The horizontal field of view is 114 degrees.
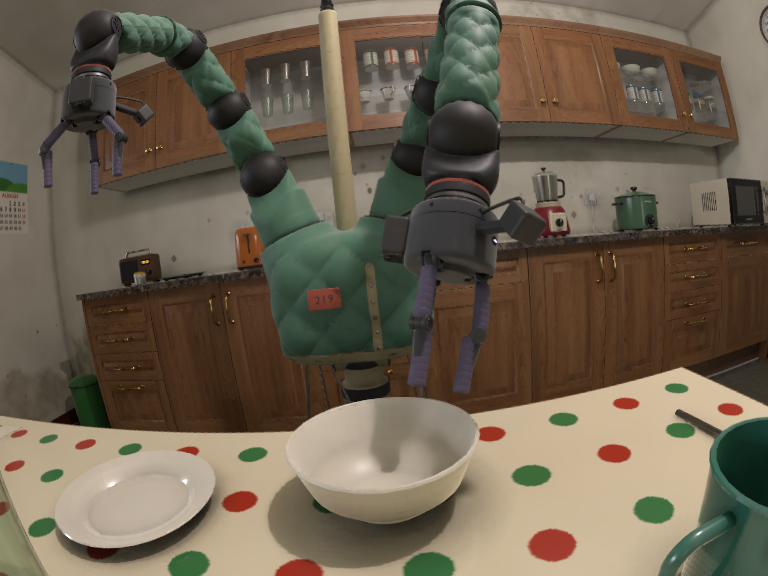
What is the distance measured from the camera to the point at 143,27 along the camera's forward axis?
44.6 cm

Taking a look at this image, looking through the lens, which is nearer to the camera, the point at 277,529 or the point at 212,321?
the point at 277,529

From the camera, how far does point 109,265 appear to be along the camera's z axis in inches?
80.86

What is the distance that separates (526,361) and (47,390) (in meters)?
2.927

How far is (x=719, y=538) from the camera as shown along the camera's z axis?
3.56 inches

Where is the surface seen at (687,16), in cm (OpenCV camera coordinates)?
(226.0, -202.1, 171.5)

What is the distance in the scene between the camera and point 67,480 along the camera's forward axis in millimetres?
259

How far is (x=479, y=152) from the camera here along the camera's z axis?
352 mm

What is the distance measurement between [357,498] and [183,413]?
5.930 ft

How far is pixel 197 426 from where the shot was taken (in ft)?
5.413

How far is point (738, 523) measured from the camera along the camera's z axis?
82 mm

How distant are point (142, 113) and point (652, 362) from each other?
7.262 feet

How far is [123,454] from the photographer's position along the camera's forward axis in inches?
12.87

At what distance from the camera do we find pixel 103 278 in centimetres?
206.2

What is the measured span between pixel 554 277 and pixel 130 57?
9.596 ft

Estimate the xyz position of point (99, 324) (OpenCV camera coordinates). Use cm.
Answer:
(-145.2, 18.6, 159.1)

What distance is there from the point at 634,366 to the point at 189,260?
98.85 inches

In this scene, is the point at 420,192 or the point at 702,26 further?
the point at 702,26

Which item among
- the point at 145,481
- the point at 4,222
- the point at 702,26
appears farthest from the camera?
the point at 702,26

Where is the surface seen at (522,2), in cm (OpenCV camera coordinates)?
(89.2, -183.8, 189.5)

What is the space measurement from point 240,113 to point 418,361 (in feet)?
2.484

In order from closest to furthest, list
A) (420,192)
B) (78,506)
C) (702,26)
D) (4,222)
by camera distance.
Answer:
(78,506), (420,192), (4,222), (702,26)
